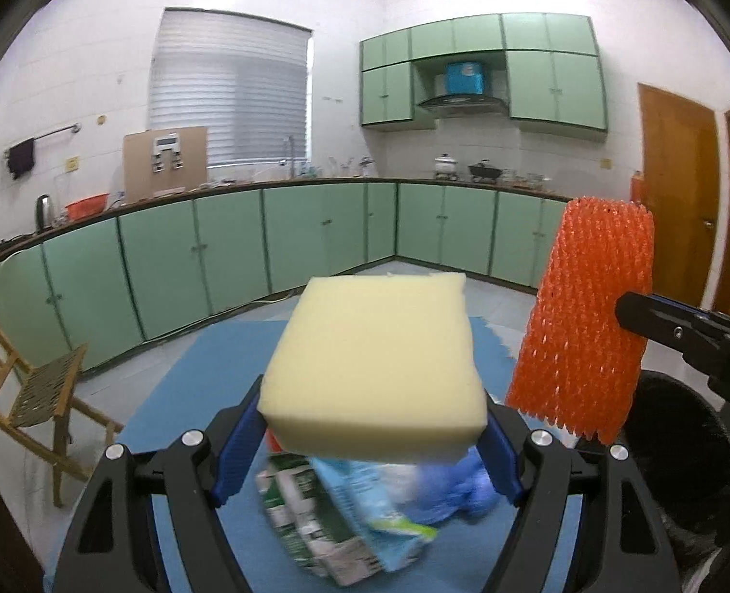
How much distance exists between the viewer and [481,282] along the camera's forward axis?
2.291 meters

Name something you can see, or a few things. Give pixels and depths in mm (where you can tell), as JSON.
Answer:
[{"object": "blue mat", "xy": [198, 375], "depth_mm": 397}, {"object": "light blue printed pouch", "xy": [366, 500], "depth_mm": 198}, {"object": "wooden chair", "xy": [24, 389]}, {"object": "crumpled green-and-white carton", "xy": [313, 529], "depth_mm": 192}, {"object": "room run mint-green base cabinets", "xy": [231, 264], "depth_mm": 1623}, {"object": "bunched blue plastic bag", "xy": [458, 486], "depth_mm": 206}]

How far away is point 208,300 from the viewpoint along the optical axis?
1563 millimetres

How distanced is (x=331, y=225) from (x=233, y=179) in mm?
805

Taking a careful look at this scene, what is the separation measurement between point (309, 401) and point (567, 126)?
2.499 meters

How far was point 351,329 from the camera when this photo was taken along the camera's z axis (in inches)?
4.49

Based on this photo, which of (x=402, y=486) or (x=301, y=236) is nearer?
(x=402, y=486)

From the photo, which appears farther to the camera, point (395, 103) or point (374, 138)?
point (374, 138)

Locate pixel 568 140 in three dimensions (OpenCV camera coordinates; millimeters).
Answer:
(1760, -1378, 1856)

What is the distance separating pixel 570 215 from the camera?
0.419 ft

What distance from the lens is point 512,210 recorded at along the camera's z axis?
1.971 m

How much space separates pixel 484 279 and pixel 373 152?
1.839 meters

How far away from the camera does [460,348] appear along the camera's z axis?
0.103 m

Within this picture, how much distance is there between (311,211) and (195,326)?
42.28 inches

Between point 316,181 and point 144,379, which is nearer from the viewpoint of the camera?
point 144,379

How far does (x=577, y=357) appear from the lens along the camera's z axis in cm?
10.6

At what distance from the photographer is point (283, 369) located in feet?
0.328

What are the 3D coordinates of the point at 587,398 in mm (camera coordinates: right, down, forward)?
(100, 45, 100)
